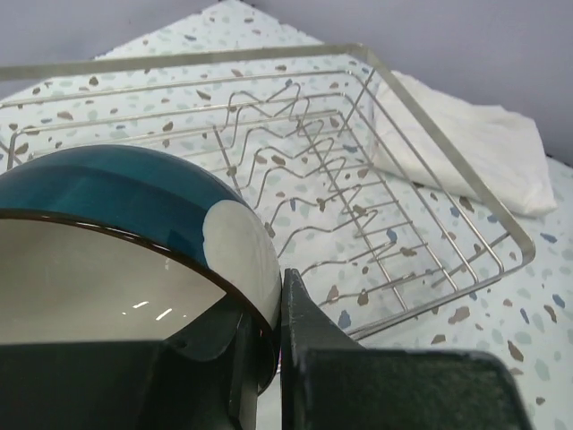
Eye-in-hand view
Q: Give the 3D distance separating the point at (x=218, y=39) and the point at (x=85, y=273).
A: 540mm.
Q: the point at (x=85, y=273) further than 300mm from cam
True or false?
A: False.
Q: In this image, which is closer: the point at (x=292, y=99) or the point at (x=341, y=172)?
A: The point at (x=341, y=172).
Q: Depth to the point at (x=131, y=198), please.
A: 85mm.
Q: Determine whether the point at (x=303, y=201) is located at a distance greater than 760mm from the camera. True or false?
A: False.
Q: the depth at the point at (x=218, y=39)?
A: 571mm.
Q: How far is the point at (x=292, y=99) to the point at (x=341, y=172)?
A: 148mm.
